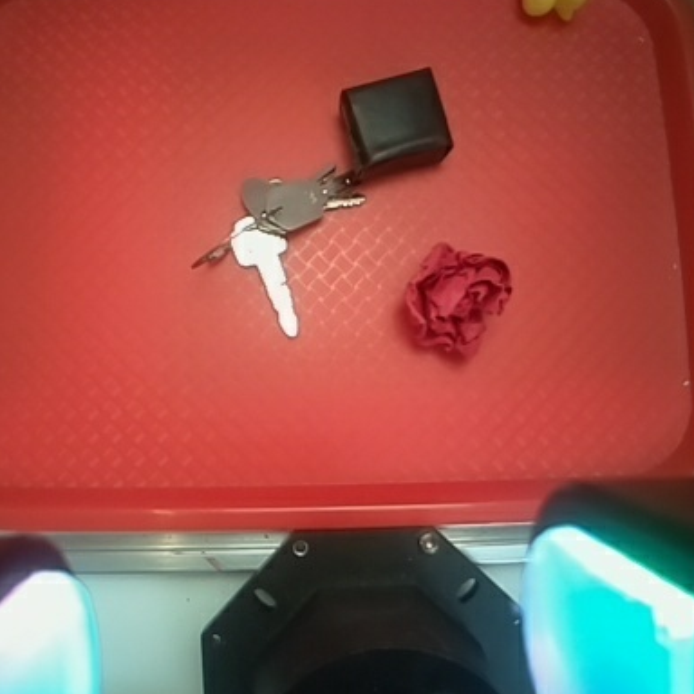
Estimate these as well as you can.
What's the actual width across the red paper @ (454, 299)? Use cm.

About 4.1 cm

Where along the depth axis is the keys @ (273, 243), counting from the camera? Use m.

About 0.300 m

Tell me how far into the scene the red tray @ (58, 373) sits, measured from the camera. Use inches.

About 11.6 in

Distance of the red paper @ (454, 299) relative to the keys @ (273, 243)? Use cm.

About 9.7 cm

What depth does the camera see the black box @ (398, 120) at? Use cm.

About 28.9 cm

